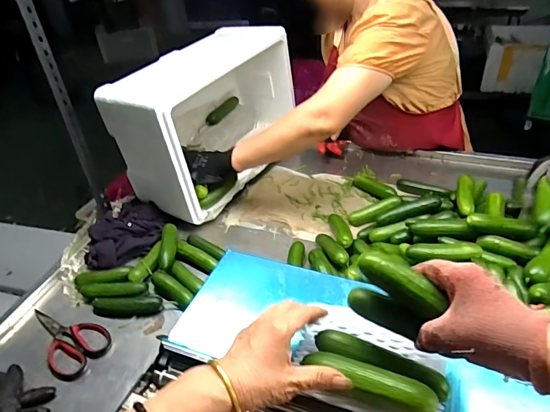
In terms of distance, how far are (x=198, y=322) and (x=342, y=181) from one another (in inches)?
24.30

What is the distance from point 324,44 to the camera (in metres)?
1.140

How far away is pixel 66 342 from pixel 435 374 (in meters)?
0.607

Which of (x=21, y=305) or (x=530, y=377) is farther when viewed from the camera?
(x=21, y=305)

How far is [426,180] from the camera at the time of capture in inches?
40.73

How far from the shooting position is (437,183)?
102.2 centimetres

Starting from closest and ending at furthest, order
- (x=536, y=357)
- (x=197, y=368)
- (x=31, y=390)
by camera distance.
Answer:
1. (x=536, y=357)
2. (x=197, y=368)
3. (x=31, y=390)

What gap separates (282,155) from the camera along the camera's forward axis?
814 millimetres

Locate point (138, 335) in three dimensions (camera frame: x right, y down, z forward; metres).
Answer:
(-0.242, 0.229, 0.725)

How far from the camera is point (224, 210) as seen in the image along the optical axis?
969 millimetres

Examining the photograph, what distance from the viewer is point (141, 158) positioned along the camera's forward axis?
87.1cm

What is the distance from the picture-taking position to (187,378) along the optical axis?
1.175ft

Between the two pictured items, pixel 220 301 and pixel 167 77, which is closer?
pixel 220 301

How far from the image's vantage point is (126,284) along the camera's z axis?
0.785 metres

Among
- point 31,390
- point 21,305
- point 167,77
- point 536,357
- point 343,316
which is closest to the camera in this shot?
point 536,357

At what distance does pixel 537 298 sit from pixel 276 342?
41.3cm

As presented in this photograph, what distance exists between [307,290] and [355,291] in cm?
13.3

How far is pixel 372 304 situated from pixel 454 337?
10.1 centimetres

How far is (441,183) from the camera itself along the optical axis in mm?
1018

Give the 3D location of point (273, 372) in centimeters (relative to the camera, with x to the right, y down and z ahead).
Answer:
(-0.1, 15.0, 36.7)

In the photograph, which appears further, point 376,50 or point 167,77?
point 167,77

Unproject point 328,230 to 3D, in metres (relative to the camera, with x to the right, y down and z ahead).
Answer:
(0.117, 0.055, 0.894)

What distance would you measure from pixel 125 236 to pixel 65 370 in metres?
0.298
